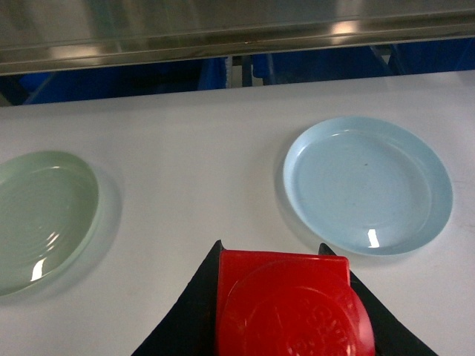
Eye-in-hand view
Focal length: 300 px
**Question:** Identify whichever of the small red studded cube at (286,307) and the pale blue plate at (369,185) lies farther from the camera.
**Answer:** pale blue plate

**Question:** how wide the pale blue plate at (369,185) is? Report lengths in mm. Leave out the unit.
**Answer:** 184

